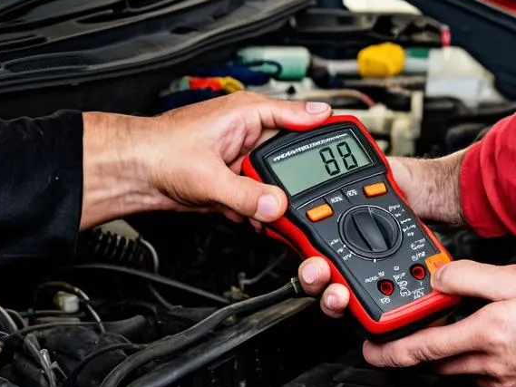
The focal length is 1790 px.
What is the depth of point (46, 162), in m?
1.605
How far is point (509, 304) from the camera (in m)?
1.532
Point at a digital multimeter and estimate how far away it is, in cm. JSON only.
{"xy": [355, 224], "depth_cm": 159.2}
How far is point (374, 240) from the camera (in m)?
1.588
